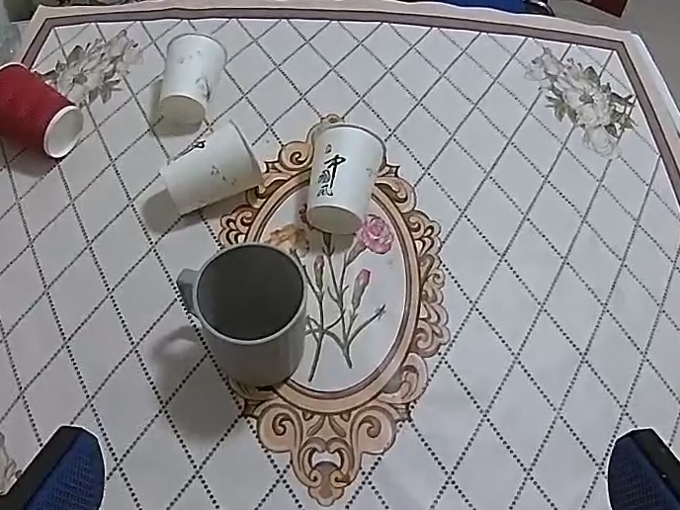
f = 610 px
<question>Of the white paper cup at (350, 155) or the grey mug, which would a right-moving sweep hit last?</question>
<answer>The white paper cup.</answer>
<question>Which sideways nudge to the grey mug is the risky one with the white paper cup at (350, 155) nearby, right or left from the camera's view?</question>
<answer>Right.</answer>
